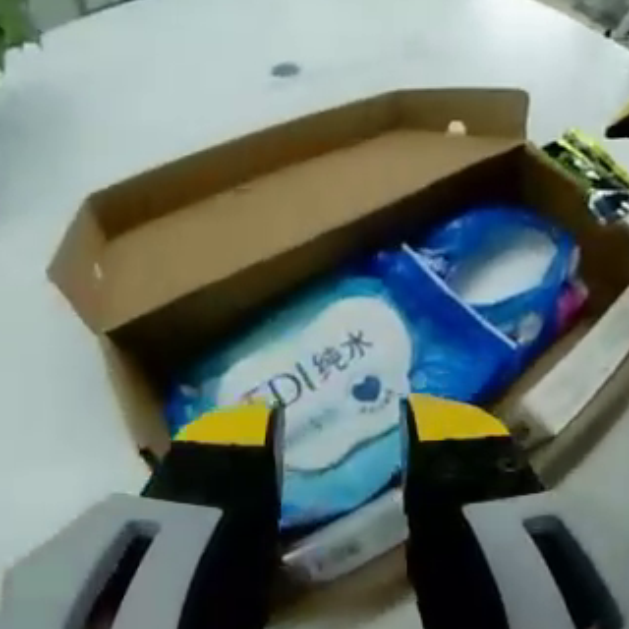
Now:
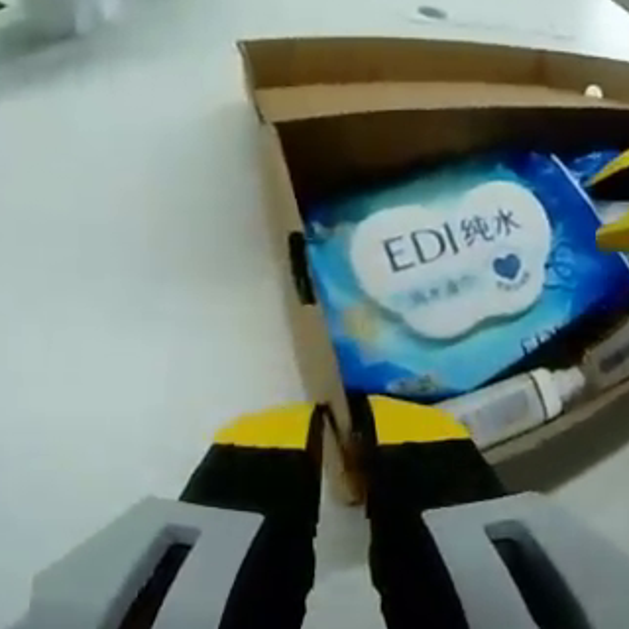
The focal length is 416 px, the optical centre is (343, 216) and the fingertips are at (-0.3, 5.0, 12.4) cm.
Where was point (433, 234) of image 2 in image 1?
[288, 378]
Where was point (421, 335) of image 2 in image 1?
[299, 469]
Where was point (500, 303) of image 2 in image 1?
[367, 426]
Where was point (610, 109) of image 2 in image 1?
[463, 167]
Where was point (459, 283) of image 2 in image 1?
[322, 419]
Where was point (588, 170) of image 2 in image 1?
[453, 242]
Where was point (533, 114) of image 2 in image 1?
[373, 217]
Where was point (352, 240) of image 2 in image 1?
[218, 396]
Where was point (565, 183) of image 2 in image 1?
[419, 276]
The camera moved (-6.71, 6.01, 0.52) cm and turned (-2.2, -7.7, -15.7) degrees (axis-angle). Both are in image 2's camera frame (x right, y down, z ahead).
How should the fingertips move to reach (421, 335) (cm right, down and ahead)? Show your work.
In image 1: (299, 469)
Lens distortion: too large to triangulate
Depth: about 18.6 cm
Right of the camera: about 3.6 cm
Down from the camera: about 5.5 cm
Offset = (right, down, depth) - fingertips = (3.6, 5.5, 18.6) - (-0.3, 5.0, 12.4) = (3.9, 0.5, 6.2) cm
Between the fingers? no
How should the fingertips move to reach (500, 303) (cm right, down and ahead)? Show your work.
In image 1: (367, 426)
Lens distortion: too large to triangulate
Depth: about 19.1 cm
Right of the camera: about 7.7 cm
Down from the camera: about 4.3 cm
Offset = (right, down, depth) - fingertips = (7.7, 4.3, 19.1) - (-0.3, 5.0, 12.4) = (8.0, -0.7, 6.7) cm
Between the fingers? no
